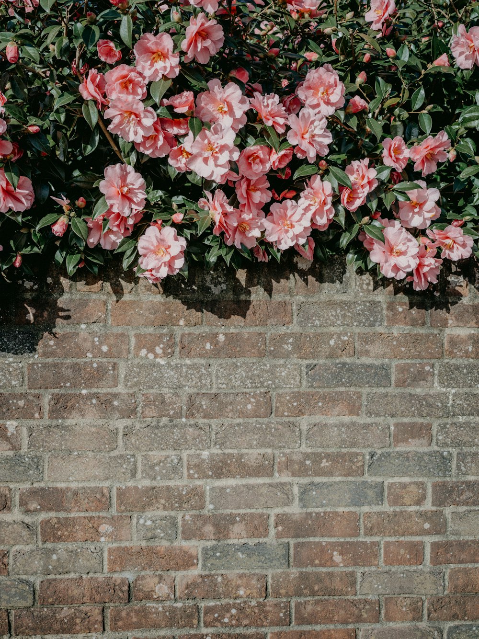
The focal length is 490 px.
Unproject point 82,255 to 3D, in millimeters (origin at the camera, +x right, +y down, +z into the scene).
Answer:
(-445, -181, 1396)

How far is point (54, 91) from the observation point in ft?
4.30

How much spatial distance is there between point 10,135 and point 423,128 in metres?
1.11

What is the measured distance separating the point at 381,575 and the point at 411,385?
1.95ft

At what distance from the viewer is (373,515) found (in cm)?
152

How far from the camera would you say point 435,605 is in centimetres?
154

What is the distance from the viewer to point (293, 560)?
1.51 meters

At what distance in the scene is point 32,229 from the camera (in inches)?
54.1

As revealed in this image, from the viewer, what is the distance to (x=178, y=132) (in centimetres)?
132

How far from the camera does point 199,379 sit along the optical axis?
58.1 inches

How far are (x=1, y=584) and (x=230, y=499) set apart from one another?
28.2 inches

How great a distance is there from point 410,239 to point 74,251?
0.95 metres

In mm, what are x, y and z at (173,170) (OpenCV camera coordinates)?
(-182, -412, 1361)

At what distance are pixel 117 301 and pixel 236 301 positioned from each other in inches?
13.9

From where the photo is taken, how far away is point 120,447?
147 centimetres

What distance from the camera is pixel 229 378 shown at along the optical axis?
148cm

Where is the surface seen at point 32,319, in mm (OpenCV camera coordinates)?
(-604, -1, 1442)

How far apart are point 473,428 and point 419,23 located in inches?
50.5
